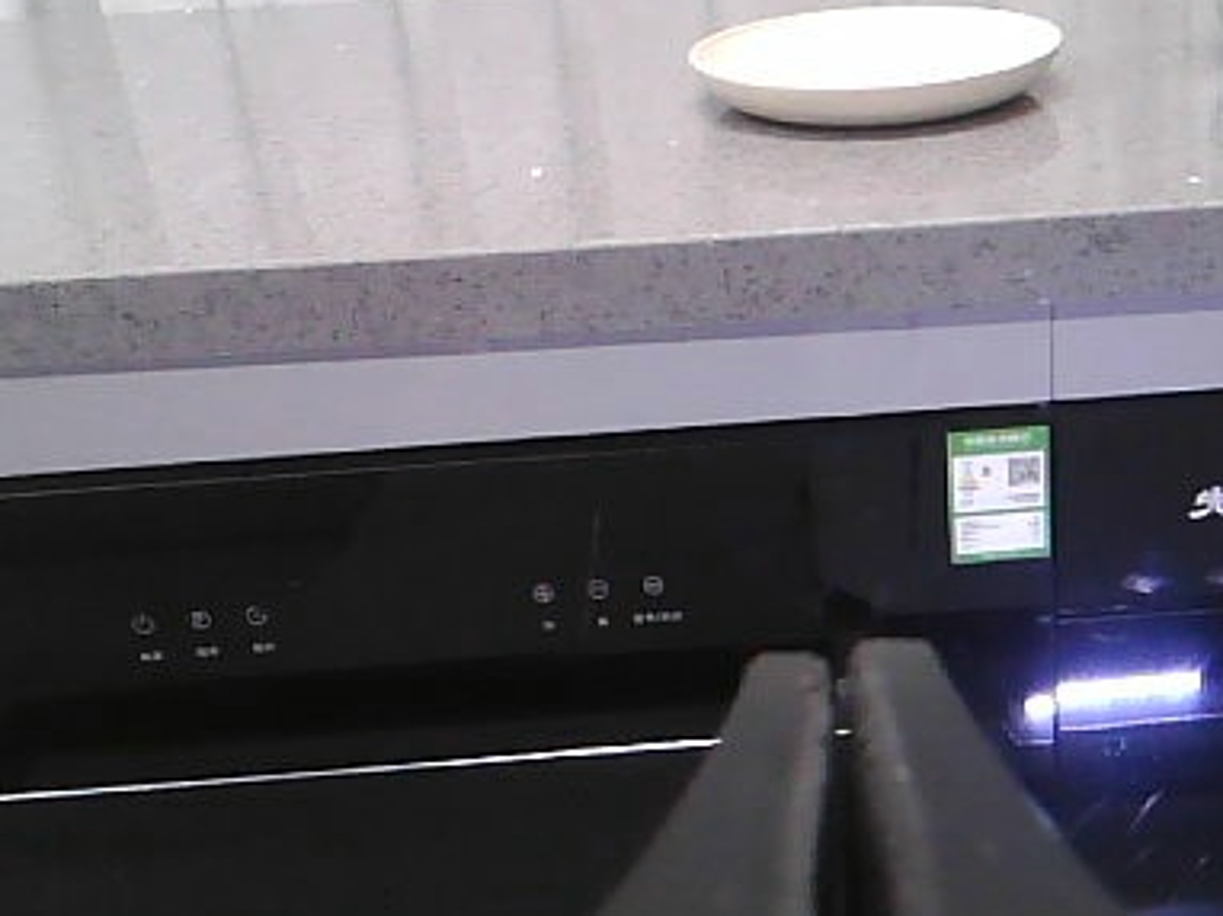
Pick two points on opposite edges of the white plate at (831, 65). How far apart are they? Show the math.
Real size ≈ 19.0 cm
Opposite edges: (693, 65), (1048, 65)
Apparent size = 1048 − 693 = 355 px
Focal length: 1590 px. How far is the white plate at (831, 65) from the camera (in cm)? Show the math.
Distance = focal length × real size ÷ apparent size = 1590 × 19.0 ÷ 355 = 85.1 cm
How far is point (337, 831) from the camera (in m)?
0.737
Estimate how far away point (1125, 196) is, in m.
0.660
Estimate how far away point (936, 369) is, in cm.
67.8
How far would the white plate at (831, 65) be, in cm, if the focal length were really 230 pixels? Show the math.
Distance = focal length × real size ÷ apparent size = 230 × 19.0 ÷ 355 = 12.3 cm
